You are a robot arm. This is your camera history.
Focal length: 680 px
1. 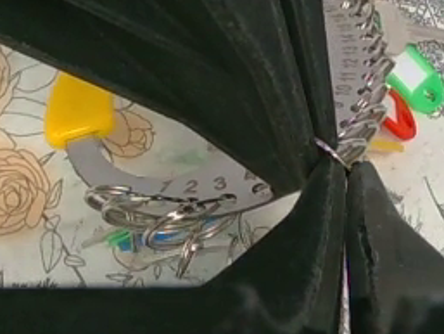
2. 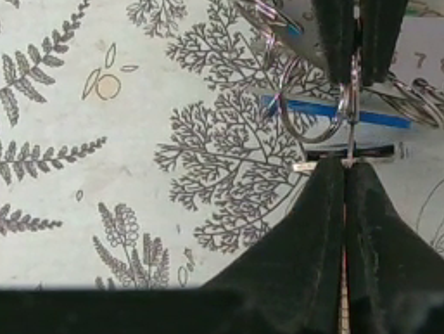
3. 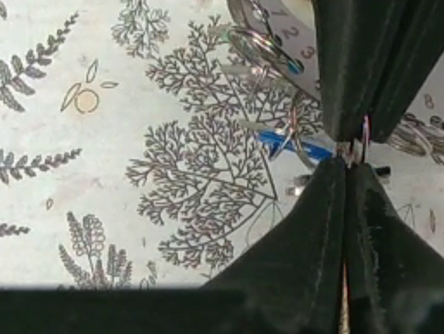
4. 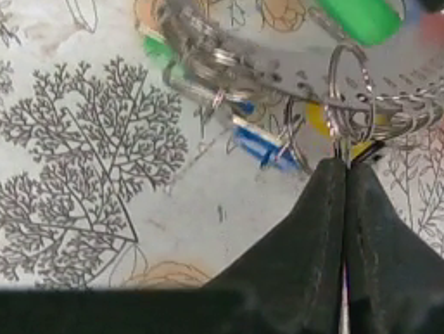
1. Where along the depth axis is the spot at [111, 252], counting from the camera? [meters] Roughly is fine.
0.23 meters.
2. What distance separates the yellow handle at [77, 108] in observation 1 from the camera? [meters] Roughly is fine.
0.19 meters.
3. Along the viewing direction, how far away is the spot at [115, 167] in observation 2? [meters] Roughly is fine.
0.21 meters.
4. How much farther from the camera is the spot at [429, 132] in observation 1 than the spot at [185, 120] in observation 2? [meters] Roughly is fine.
0.05 meters.
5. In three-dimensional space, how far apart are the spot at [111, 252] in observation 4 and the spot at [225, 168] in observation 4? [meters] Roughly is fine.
0.05 meters.
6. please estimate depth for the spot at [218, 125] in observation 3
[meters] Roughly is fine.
0.22 meters.
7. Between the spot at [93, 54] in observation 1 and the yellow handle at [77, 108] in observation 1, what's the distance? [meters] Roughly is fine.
0.06 meters.
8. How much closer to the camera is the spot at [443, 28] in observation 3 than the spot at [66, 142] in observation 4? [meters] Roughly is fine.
0.12 meters.
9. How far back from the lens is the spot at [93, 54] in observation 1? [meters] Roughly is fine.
0.14 meters.
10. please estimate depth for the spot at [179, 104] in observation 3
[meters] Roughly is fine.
0.22 meters.
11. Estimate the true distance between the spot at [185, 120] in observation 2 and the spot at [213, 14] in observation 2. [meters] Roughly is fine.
0.03 meters.
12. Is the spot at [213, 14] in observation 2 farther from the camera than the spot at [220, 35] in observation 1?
Yes.
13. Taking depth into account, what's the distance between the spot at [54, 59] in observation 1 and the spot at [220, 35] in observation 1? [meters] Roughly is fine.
0.04 meters.
